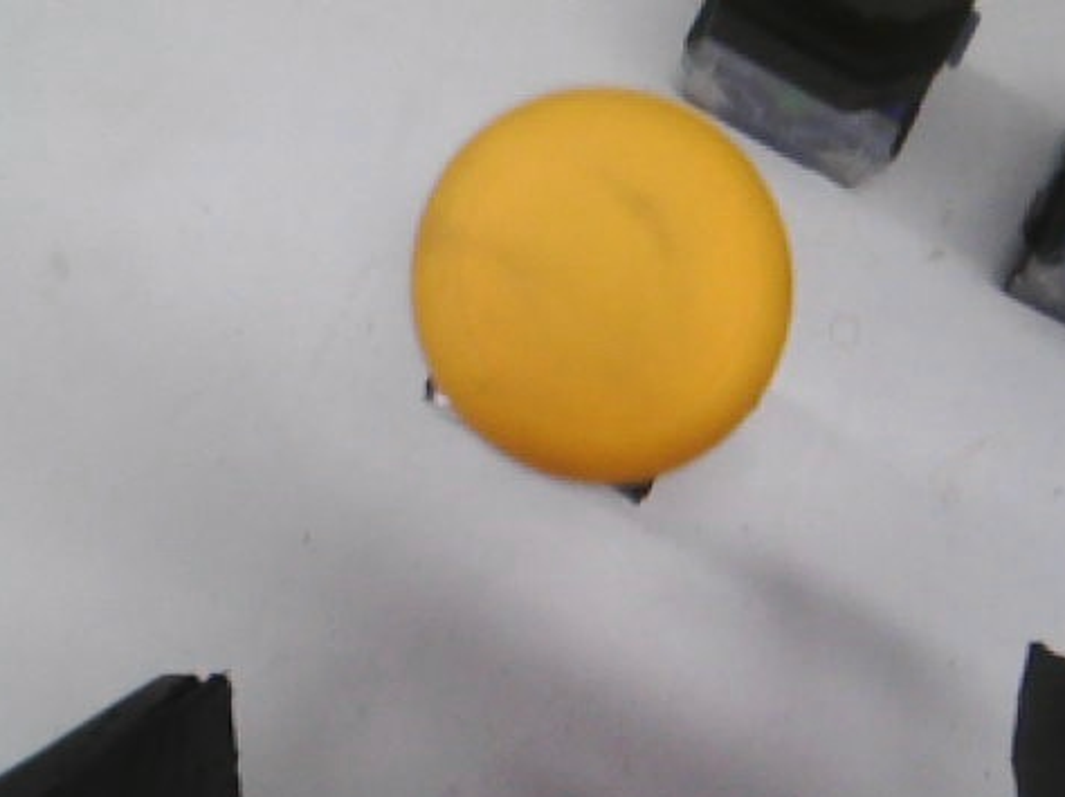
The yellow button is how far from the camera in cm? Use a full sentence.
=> In this image, the depth of the yellow button is roughly 11 cm.
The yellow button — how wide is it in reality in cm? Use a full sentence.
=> The real width of the yellow button is roughly 4 cm.
